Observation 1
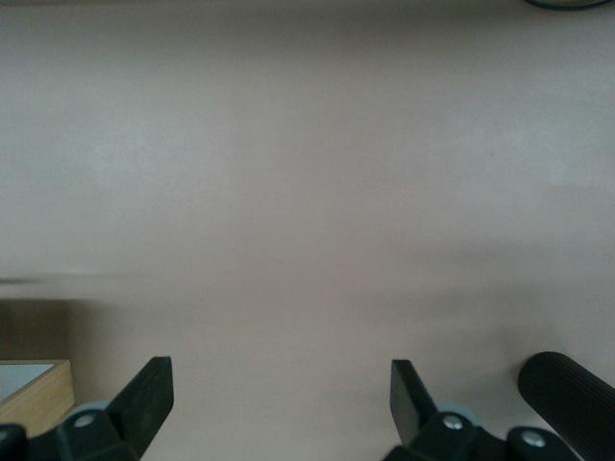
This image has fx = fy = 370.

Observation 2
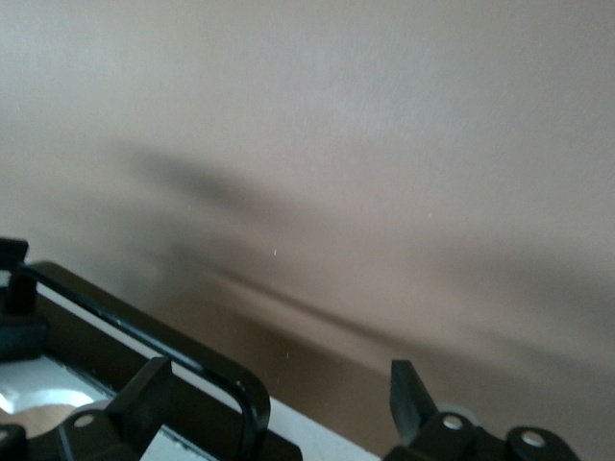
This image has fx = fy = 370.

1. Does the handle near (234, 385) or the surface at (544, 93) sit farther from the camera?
surface at (544, 93)
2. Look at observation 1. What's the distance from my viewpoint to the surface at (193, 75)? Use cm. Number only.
52.4
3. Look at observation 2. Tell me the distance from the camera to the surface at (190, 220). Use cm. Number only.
33.9
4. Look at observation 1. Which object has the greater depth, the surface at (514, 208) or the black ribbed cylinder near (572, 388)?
surface at (514, 208)
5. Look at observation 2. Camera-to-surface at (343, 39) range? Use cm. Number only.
26.3
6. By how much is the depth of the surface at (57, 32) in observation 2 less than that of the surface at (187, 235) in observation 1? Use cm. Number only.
18.0
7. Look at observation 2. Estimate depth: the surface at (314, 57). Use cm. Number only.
27.3
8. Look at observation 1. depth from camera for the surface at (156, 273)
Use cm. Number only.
55.8
